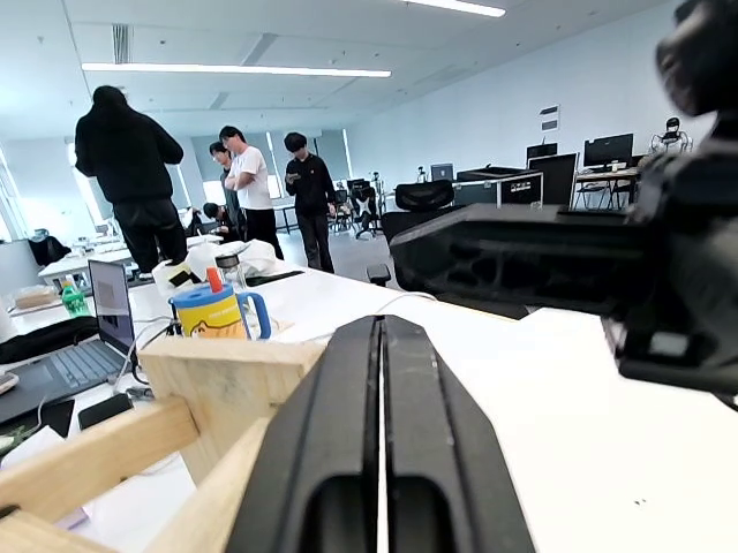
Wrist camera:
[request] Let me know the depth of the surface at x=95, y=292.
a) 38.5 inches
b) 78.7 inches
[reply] a
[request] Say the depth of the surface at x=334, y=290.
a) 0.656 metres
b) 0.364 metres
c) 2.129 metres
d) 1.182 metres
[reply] d
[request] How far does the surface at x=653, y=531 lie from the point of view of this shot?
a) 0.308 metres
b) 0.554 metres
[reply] a
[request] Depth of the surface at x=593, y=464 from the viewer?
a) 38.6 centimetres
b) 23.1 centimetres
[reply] a
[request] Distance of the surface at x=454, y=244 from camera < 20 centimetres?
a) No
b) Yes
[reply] b
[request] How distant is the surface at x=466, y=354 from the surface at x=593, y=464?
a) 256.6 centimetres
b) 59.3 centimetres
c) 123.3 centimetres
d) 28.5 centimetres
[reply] d
